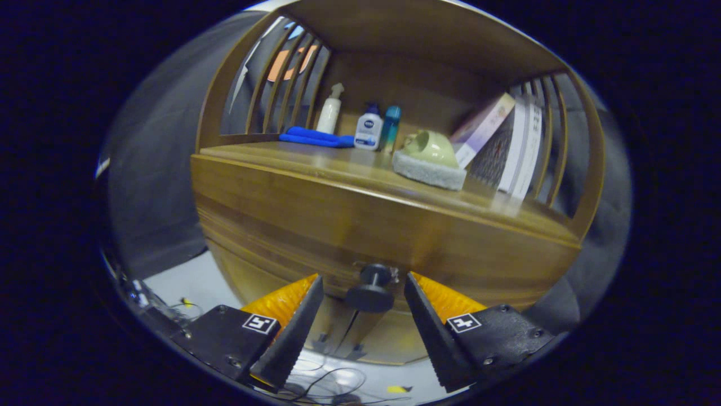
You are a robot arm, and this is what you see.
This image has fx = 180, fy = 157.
the point at (324,206) vs the point at (292,313) nearer camera - The point at (292,313)
direct distance the point at (406,181)–the point at (324,206) - 7cm
the point at (386,119) z distance from camera - 39cm
the point at (278,167)/the point at (480,175) farther from lens - The point at (480,175)
the point at (495,122) range from camera - 23cm
Euclidean the point at (495,122)–the point at (480,175) - 16cm
